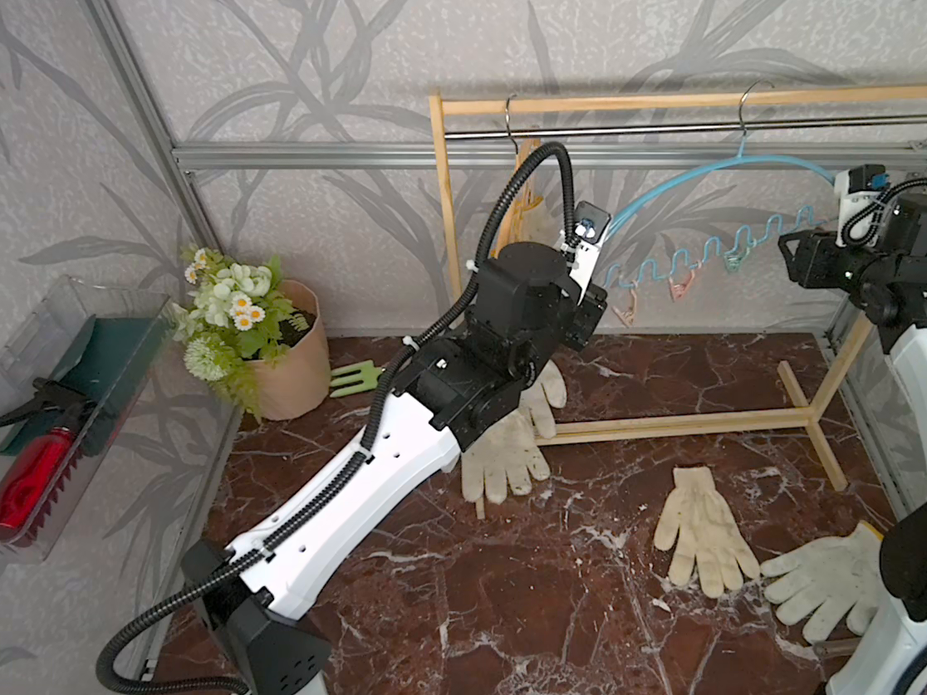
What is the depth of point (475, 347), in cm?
52.4
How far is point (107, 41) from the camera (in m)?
0.809
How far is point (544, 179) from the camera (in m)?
1.022
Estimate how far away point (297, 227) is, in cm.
108.1
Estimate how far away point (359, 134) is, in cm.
95.2
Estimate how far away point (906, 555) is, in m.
0.526
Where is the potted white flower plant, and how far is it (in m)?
(258, 333), 0.890 m
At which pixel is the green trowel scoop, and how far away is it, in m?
(99, 368), 0.751 m
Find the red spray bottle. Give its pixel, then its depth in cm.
(33, 477), 60.8 cm
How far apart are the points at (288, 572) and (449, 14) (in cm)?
75.1
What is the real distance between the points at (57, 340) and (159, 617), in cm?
52.3
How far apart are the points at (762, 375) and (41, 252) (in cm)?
112.7
